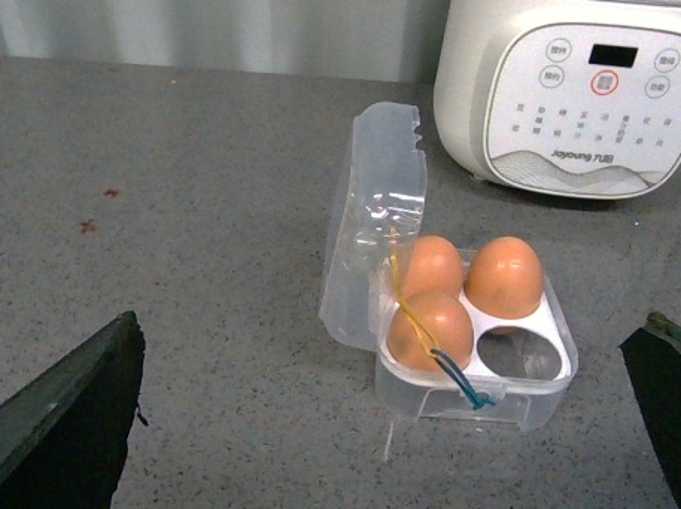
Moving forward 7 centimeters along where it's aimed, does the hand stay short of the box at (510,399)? Yes
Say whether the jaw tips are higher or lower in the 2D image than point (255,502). Higher
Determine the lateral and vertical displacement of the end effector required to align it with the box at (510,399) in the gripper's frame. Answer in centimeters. 7.9 centimeters right, 15.8 centimeters down
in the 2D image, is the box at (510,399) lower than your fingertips Yes
